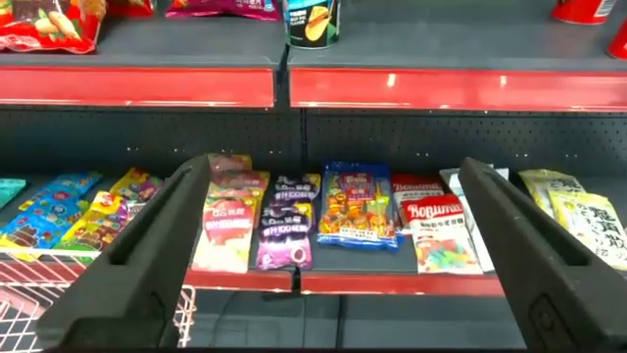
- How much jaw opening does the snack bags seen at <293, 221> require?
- Roughly 12.0 cm.
